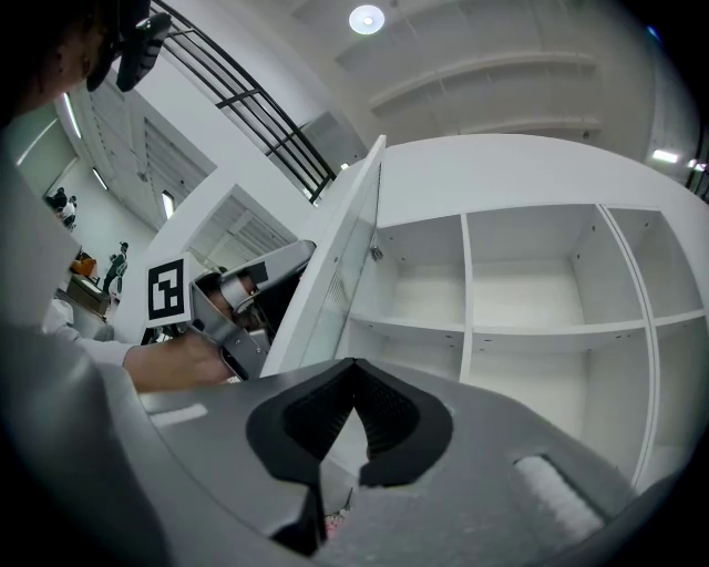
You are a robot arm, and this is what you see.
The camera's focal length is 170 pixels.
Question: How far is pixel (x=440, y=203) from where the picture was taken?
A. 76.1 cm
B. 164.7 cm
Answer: A.

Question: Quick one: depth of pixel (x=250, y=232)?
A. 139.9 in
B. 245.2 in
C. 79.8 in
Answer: C.

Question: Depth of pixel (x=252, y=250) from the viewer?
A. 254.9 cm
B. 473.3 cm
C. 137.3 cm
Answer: A.

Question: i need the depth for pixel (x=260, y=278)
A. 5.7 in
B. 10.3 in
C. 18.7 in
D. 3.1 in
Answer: A.

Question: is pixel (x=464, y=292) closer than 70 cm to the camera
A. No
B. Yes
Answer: B.

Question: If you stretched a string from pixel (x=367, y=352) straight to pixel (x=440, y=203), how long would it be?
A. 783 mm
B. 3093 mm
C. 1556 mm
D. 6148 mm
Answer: A.

